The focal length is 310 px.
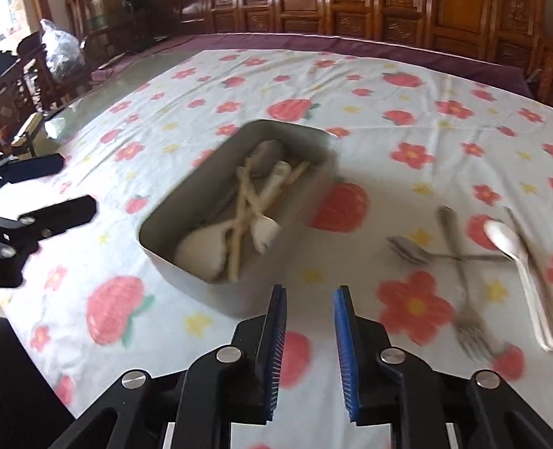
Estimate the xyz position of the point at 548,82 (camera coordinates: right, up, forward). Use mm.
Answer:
(803, 435, 591)

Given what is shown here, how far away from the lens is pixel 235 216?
32.7 cm

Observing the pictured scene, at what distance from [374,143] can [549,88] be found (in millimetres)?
753

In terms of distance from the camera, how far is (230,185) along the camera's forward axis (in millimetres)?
361

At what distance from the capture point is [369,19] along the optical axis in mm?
1050

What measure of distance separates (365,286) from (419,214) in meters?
0.105

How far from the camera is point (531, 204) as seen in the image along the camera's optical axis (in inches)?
11.08

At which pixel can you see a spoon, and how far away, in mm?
(519, 267), 233 mm

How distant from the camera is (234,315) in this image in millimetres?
249

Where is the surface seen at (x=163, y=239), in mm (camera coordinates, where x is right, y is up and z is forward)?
(-110, -14, 288)

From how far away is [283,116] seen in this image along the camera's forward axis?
460 millimetres

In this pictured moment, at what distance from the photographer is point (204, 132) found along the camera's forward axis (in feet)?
1.513

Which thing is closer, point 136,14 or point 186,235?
point 186,235

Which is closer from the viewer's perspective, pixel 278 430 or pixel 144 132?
pixel 278 430

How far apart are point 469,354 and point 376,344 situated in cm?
17.8

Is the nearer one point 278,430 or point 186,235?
point 278,430

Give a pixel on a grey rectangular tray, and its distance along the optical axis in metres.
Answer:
[171,267], 0.234 metres

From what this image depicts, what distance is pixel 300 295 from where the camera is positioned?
25.7 cm

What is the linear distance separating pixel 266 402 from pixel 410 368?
0.120 feet
